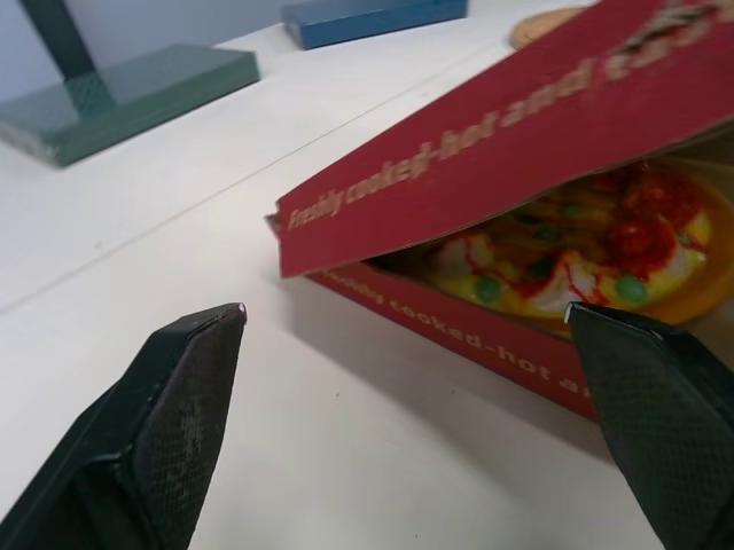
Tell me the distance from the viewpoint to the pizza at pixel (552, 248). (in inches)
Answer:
8.3
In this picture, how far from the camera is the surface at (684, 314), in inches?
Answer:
7.0
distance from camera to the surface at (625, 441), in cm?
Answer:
8.0
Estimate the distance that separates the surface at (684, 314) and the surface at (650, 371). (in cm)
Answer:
13.3
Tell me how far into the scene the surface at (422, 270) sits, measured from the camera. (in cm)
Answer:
21.1
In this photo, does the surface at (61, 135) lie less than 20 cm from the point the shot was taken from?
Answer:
No.
